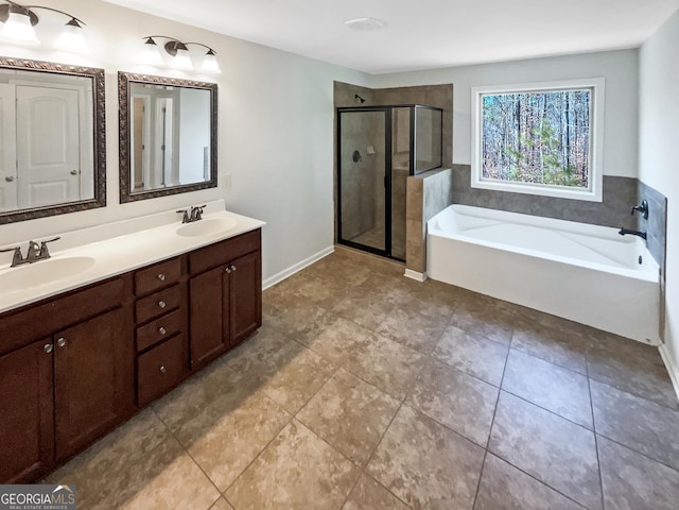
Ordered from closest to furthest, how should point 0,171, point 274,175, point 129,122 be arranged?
point 0,171 < point 129,122 < point 274,175

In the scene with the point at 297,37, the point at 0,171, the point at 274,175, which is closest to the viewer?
the point at 0,171

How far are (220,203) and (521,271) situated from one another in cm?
267

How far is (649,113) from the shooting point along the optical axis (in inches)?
113

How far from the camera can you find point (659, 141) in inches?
103

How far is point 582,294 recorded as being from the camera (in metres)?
2.90

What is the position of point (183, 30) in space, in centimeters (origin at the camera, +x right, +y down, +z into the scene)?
(-108, -155, 248)

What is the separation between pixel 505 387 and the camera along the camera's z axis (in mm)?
2234

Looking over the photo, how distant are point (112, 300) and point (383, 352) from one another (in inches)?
67.8

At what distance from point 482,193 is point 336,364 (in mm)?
2927

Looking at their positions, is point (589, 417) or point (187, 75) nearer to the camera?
point (589, 417)

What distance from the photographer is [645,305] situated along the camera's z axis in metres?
2.64

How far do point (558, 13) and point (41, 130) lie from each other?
3117 millimetres

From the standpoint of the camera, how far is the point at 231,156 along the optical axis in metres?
3.01

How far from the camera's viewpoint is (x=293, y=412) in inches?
80.0

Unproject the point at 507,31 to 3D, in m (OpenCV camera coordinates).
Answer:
(1.26, -1.68, 2.71)

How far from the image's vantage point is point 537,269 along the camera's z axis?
10.2 feet

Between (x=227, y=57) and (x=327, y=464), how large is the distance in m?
2.89

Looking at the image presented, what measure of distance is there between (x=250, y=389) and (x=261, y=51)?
2740 millimetres

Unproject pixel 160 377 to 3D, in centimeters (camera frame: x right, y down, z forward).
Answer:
(-102, 70, 206)

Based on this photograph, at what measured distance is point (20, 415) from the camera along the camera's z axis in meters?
1.48

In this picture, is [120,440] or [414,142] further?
[414,142]
